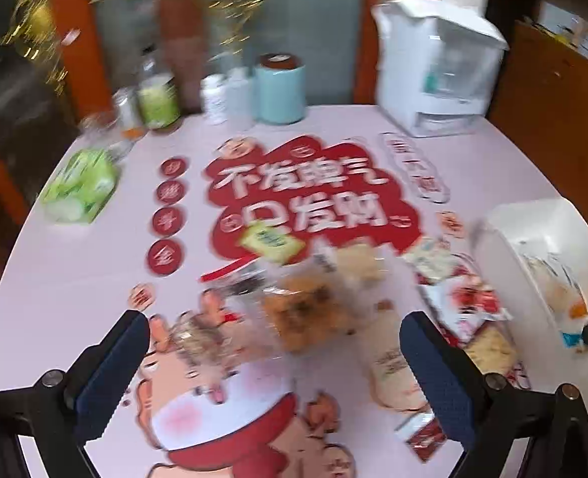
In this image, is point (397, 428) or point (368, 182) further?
point (368, 182)

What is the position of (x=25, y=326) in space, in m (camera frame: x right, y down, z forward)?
(-0.367, 0.128, 0.295)

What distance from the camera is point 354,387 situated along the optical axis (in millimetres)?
299

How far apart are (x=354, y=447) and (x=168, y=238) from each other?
0.357 metres

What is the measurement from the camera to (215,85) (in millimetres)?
550

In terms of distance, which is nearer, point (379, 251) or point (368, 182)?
point (379, 251)

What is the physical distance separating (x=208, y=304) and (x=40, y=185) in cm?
81.3

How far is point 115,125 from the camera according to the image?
53.7 cm

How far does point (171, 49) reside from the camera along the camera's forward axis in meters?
0.545

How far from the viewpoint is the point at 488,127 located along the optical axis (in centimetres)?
71.6

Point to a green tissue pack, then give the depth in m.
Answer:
[82, 188], 0.422 m

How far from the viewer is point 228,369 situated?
12.03 inches

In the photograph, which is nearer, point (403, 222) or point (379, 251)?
point (379, 251)

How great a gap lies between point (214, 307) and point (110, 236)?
0.209 meters

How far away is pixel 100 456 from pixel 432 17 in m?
0.808

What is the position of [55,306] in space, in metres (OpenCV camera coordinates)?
(-0.325, 0.097, 0.325)

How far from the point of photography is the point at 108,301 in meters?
0.342

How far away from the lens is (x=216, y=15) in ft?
1.673

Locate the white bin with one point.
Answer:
(520,229)
